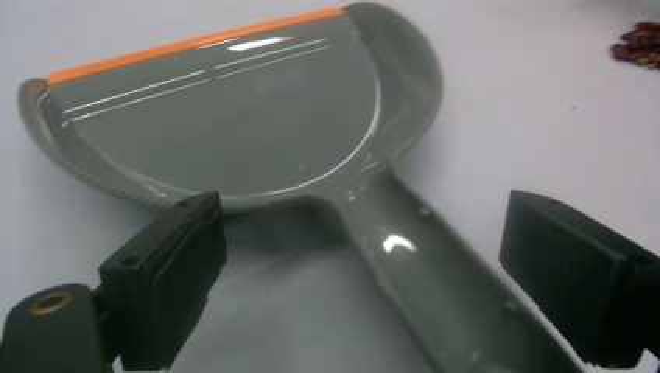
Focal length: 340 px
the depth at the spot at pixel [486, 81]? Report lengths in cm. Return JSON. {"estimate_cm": 20.4}
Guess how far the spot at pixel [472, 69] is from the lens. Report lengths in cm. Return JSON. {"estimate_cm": 21.0}
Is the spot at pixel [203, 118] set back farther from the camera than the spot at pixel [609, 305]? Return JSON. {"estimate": true}
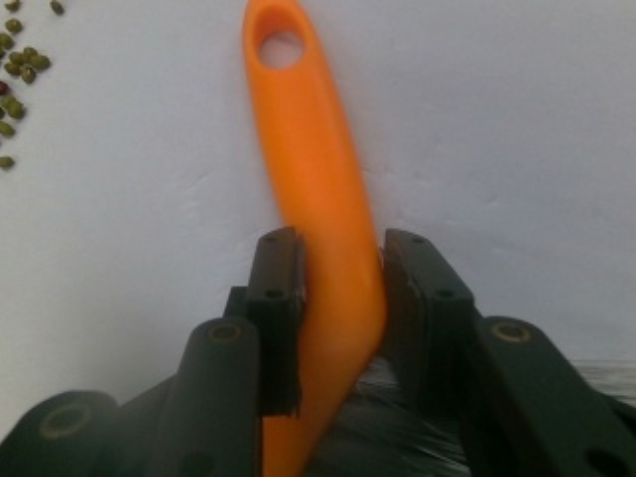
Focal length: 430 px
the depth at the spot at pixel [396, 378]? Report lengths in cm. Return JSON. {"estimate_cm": 8.8}
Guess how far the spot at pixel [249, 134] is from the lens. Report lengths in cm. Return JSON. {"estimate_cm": 13.0}
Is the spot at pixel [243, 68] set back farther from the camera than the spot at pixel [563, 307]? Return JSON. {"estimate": true}
